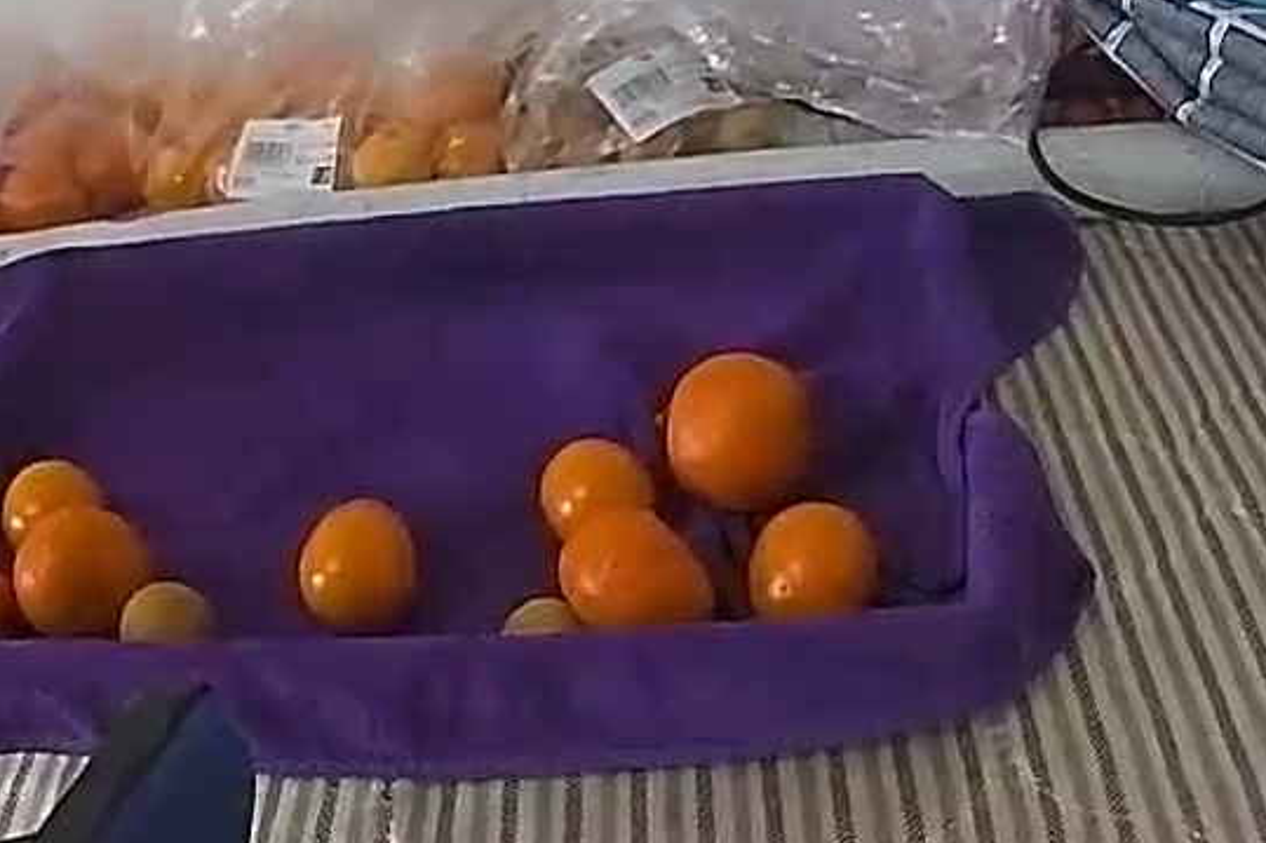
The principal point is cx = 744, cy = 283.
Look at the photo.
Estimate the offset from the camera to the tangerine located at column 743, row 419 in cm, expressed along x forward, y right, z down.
(38.3, -0.9, 3.0)
